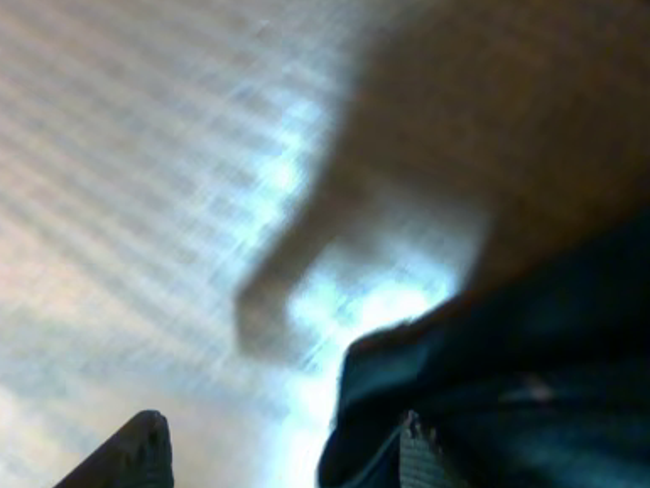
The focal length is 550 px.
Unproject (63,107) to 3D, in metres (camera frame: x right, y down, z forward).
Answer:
(-0.050, -0.026, 0.100)

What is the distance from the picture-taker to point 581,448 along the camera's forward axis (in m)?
0.10

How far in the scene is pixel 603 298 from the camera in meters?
0.09

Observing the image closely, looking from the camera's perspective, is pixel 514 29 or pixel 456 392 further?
pixel 456 392

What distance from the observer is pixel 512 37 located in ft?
0.26

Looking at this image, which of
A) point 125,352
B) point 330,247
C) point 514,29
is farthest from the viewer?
point 125,352

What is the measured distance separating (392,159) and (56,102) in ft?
0.21

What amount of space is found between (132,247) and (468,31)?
7.3 centimetres

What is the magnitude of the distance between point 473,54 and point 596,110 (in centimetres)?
1.9

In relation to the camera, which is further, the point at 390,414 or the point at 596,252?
the point at 390,414

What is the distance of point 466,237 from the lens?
0.09m

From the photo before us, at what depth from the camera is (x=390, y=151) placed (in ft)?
0.29

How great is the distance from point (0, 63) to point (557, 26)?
9.6 cm

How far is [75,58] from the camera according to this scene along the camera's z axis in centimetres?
9.6

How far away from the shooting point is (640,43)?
0.07 metres

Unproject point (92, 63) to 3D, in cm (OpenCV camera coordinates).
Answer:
(-4.2, -3.2, 9.5)

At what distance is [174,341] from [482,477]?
70 mm

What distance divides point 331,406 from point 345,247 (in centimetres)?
3.6

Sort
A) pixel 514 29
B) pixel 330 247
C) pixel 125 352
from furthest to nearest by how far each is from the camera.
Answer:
pixel 125 352
pixel 330 247
pixel 514 29

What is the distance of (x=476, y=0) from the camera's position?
0.252 ft

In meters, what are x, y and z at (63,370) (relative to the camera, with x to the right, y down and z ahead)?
(-0.064, 0.031, 0.130)

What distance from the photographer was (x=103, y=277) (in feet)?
0.38
